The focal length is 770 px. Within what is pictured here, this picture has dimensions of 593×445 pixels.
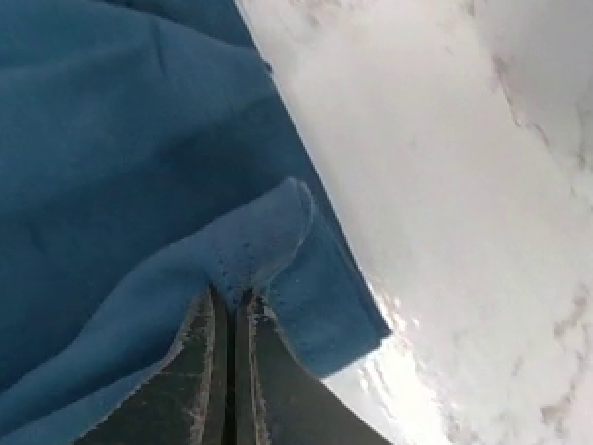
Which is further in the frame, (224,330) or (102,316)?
(102,316)

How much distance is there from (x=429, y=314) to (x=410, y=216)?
0.094ft

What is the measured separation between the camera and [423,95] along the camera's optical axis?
22.3 cm

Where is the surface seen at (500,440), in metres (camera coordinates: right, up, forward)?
(0.058, -0.062, 0.224)

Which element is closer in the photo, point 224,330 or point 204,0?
point 224,330

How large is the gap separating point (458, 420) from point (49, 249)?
0.127 meters

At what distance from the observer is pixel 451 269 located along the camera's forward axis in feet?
0.733

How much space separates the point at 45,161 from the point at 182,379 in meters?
0.128

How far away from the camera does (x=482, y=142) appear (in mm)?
224

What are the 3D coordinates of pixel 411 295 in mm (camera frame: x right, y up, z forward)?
(33, -21, 222)

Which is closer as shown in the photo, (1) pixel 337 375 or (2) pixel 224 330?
(2) pixel 224 330

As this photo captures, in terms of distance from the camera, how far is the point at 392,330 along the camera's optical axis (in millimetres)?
220

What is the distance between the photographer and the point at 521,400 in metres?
0.225

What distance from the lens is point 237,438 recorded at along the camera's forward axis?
0.083 m

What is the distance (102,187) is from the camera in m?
0.216

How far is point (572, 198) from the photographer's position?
0.226 metres

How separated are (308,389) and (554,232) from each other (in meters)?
0.149

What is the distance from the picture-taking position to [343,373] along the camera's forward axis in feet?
0.724

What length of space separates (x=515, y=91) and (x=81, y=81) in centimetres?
12.4

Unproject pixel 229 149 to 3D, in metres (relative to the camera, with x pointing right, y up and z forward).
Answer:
(-0.019, 0.021, 0.218)

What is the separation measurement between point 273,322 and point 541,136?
13.1 cm
